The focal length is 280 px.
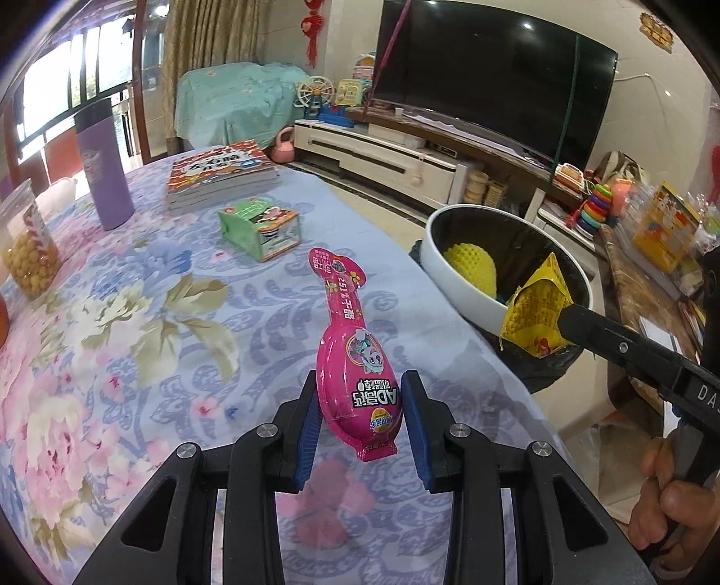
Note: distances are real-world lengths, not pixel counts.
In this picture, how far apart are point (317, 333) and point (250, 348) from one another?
51mm

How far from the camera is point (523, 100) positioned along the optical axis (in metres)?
0.77

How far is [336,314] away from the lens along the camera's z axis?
12.8cm

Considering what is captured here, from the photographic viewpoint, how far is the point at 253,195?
347 mm

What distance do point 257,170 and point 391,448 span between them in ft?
1.23

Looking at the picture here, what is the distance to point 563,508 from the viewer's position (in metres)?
0.05

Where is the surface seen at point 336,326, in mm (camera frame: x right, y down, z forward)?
(-11, 7, 123)

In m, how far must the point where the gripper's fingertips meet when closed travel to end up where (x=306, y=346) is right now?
0.08

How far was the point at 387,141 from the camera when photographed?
1.15 metres

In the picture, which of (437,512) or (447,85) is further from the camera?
(447,85)

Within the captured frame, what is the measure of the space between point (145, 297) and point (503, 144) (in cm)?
130.3

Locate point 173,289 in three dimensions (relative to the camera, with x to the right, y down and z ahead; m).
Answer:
(-0.178, -0.020, 0.223)

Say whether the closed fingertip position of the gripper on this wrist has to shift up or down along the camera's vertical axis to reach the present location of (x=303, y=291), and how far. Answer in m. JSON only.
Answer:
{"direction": "up", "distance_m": 0.051}

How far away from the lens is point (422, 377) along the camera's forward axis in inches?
7.59

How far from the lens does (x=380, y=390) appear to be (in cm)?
10.7

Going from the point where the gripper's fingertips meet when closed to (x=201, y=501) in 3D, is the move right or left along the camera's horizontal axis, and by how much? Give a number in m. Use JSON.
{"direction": "left", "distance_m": 0.043}

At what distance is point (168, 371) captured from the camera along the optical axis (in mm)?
172

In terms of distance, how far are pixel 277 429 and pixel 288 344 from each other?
0.13 metres

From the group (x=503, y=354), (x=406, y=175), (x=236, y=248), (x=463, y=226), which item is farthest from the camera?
(x=406, y=175)

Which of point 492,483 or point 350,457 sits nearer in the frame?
point 492,483

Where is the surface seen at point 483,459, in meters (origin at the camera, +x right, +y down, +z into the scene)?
(0.032, 0.040, 0.064)

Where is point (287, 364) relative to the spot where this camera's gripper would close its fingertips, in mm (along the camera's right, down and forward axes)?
(-52, 3, 60)

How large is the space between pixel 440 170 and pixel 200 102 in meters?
1.59

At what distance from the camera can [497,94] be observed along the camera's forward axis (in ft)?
2.71

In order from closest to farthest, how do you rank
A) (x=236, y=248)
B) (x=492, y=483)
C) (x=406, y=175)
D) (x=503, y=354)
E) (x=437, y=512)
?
(x=492, y=483) → (x=437, y=512) → (x=503, y=354) → (x=236, y=248) → (x=406, y=175)

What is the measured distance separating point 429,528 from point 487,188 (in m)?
1.21

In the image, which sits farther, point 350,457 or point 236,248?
point 236,248
